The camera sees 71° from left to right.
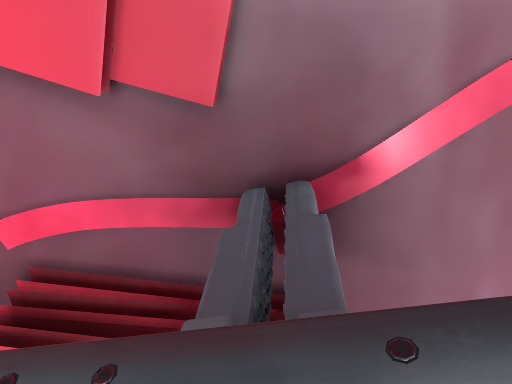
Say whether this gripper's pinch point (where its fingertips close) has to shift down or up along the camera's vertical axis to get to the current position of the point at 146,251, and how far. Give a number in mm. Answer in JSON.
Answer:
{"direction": "down", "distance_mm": 23}

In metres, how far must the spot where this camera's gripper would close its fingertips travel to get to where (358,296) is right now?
0.07

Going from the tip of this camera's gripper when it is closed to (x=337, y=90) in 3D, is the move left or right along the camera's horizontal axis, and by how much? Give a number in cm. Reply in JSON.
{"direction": "right", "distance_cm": 2.0}

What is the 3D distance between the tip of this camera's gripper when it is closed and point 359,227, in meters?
0.04

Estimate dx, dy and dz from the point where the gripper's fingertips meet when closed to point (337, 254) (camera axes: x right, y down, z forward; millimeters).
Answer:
(27, 23, 12)

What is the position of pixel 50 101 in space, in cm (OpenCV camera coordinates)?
(-8.2, -3.6, 14.2)

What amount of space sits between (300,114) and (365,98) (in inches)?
0.96

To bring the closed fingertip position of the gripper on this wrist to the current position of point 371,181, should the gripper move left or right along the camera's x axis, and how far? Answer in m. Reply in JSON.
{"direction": "right", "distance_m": 0.037}

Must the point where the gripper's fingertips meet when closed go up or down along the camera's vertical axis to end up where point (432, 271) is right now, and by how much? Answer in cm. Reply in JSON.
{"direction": "down", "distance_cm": 3.1}

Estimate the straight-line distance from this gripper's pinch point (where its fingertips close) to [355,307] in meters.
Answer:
0.07

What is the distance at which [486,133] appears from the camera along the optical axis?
13.4cm

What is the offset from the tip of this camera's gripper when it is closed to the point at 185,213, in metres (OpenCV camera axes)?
(-0.042, 0.004, 0.007)

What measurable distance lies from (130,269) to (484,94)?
0.17m

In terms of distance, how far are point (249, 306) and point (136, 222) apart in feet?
0.30

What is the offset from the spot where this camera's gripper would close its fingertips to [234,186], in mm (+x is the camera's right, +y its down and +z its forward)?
(-20, -8, 0)

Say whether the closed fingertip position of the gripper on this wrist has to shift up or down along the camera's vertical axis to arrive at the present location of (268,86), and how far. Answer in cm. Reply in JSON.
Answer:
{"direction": "up", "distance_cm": 4.5}

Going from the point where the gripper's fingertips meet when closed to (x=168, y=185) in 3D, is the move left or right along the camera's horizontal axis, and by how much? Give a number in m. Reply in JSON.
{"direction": "left", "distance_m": 0.049}

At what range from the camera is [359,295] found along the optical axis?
0.17 metres

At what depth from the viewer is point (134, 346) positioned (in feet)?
0.22

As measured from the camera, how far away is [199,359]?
0.201ft
